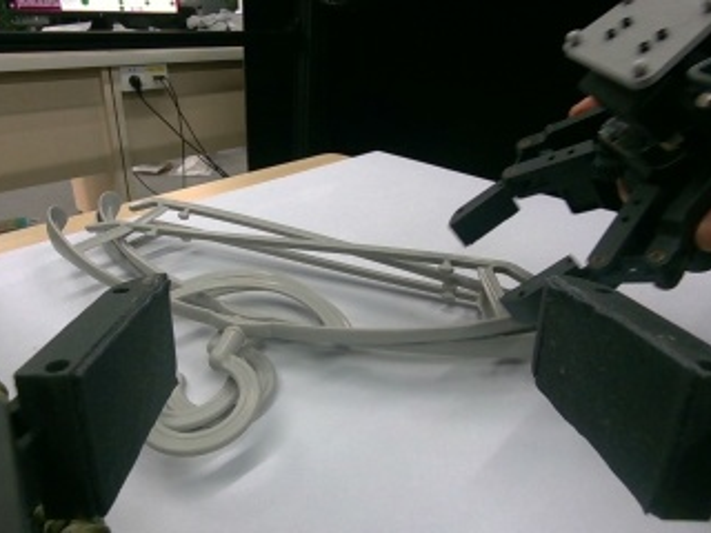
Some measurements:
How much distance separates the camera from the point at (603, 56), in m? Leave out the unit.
0.233
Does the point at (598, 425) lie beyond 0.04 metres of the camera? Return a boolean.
true
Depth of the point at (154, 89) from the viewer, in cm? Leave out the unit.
152.6
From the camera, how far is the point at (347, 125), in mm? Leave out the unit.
1424
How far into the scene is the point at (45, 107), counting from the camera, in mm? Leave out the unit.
1369
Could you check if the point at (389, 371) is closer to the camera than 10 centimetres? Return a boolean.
false
